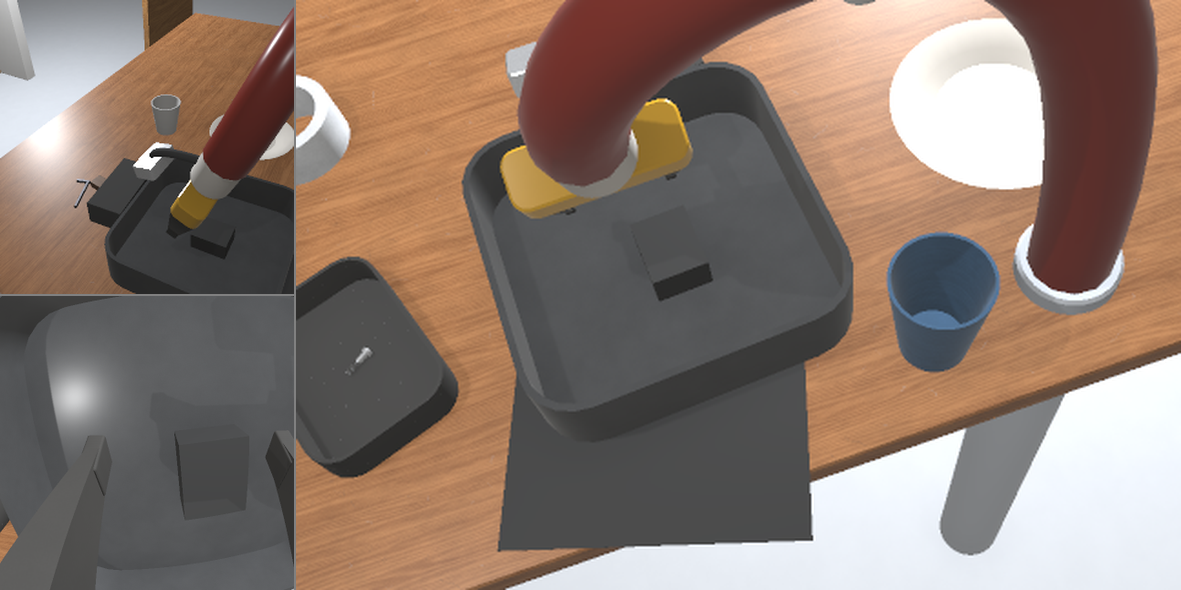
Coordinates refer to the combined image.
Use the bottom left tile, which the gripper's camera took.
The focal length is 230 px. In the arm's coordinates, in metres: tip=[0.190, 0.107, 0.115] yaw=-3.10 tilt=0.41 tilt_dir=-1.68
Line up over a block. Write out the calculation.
Block: at (212, 470)
Spot straight below the gripper: (176, 414)
Gap right in the image ≈ 0.023 m
Gap up in the image ≈ -0.035 m
Image right, in the arm's axes = (cos(yaw), sin(yaw)) = (cos(-3.10), sin(-3.10)) = (-0.999, -0.042)
Image up, in the arm's axes = (-sin(yaw), cos(yaw)) = (0.042, -0.999)
Move = gap right * image right + gap up * image up = 0.023 * (-0.999, -0.042) + (-0.035) * (0.042, -0.999) = (-0.024, 0.034) m
Goal = tip + move = (0.190, 0.107) + (-0.024, 0.034) = (0.166, 0.141) m
Length of the move = sqrt((-0.024)^2 + 0.034^2) = 0.042 m
Lined up already (within 0.02 m)? 0.042 >= 0.02, so no
